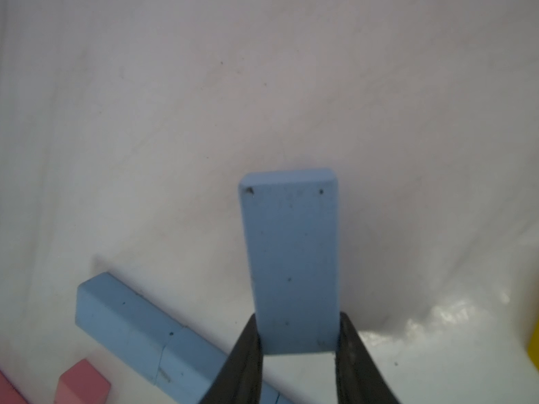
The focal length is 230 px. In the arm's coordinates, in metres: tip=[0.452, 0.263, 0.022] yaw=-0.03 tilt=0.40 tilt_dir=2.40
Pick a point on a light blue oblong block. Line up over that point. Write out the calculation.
Light blue oblong block: pixel (306, 334)
Spot straight below the gripper: (298, 328)
Gap right in the picture ~ 0.007 m
Gap up in the picture ~ 0.010 m, ignoring height (the point only appears below the landing spot because of the viewpoint)
Picture right, in the arm's axes = (cos(yaw), sin(yaw)) = (cos(-0.03), sin(-0.03)) = (1.000, -0.030)
Picture up, in the arm's axes = (-sin(yaw), cos(yaw)) = (0.030, 1.000)
Move = gap right * picture right + gap up * picture up = 0.007 * (1.000, -0.030) + 0.010 * (0.030, 1.000) = (0.007, 0.010) m
New position = tip + move = (0.452, 0.263) + (0.007, 0.010) = (0.459, 0.273) m
Length of the move = sqrt(0.007**2 + 0.010**2) = 0.012 m
Already lined up (within 0.02 m)? 0.012 < 0.02, so yes
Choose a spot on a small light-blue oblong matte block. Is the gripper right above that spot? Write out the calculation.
Small light-blue oblong matte block: pixel (118, 317)
Spot straight below the gripper: (298, 328)
Gap right in the picture ~ -0.093 m
Gap up in the picture ~ -0.012 m, ignoring height (the point only appears above the landing spot because of the viewpoint)
Picture right, in the arm's axes = (cos(yaw), sin(yaw)) = (cos(-0.03), sin(-0.03)) = (1.000, -0.030)
Picture up, in the arm's axes = (-sin(yaw), cos(yaw)) = (0.030, 1.000)
Move = gap right * picture right + gap up * picture up = -0.093 * (1.000, -0.030) + (-0.012) * (0.030, 1.000) = (-0.093, -0.009) m
New position = tip + move = (0.452, 0.263) + (-0.093, -0.009) = (0.359, 0.254) m
Length of the move = sqrt((-0.093)**2 + (-0.009)**2) = 0.093 m
Lined up (within 0.02 m)? 0.093 >= 0.02, so no
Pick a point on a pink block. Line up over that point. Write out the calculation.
Pink block: pixel (82, 390)
Spot straight below the gripper: (298, 328)
Gap right in the picture ~ -0.145 m
Gap up in the picture ~ -0.078 m
Picture right, in the arm's axes = (cos(yaw), sin(yaw)) = (cos(-0.03), sin(-0.03)) = (1.000, -0.030)
Picture up, in the arm's axes = (-sin(yaw), cos(yaw)) = (0.030, 1.000)
Move = gap right * picture right + gap up * picture up = -0.145 * (1.000, -0.030) + (-0.078) * (0.030, 1.000) = (-0.147, -0.074) m
New position = tip + move = (0.452, 0.263) + (-0.147, -0.074) = (0.305, 0.189) m
Length of the move = sqrt((-0.147)**2 + (-0.074)**2) = 0.165 m
Already lined up (within 0.02 m)? 0.165 >= 0.02, so no
